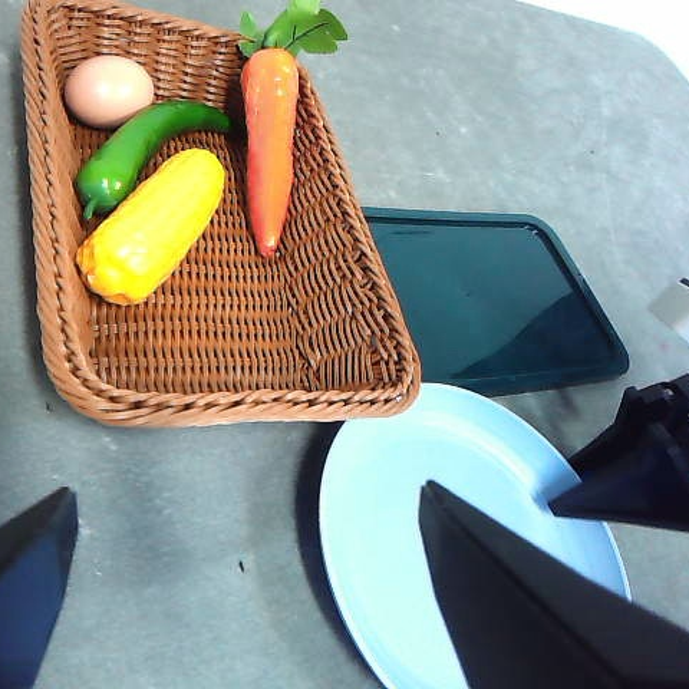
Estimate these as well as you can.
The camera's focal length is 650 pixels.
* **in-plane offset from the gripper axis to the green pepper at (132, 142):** 0.072 metres left, then 0.048 metres up
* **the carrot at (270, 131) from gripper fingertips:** 0.348 metres
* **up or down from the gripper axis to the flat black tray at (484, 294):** down
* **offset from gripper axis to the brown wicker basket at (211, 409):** 0.018 metres left, then 0.057 metres down
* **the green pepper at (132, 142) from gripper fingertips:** 0.317 metres
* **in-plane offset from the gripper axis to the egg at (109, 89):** 0.088 metres left, then 0.078 metres up
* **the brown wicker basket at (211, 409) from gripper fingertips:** 0.167 metres
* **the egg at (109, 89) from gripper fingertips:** 0.350 metres
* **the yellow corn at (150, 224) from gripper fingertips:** 0.240 metres
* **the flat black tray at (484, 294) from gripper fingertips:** 0.432 metres
